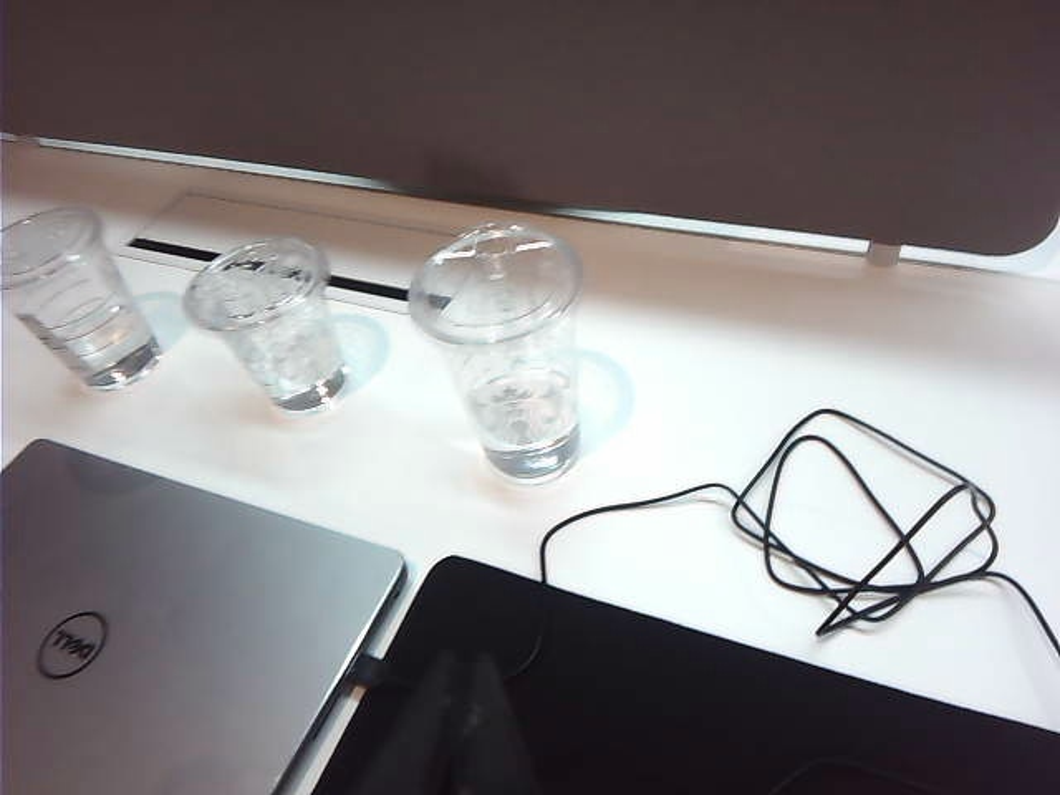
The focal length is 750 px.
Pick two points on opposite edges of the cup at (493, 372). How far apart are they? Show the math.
Actual span ~ 15.1 cm
Opposite edges: (493, 464), (495, 225)
Span in pixels = sqrt((495 - 493)**2 + (464 - 225)**2) = 239 px
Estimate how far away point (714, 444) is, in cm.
49.4
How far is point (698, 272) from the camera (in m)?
0.612
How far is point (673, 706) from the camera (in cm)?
38.2
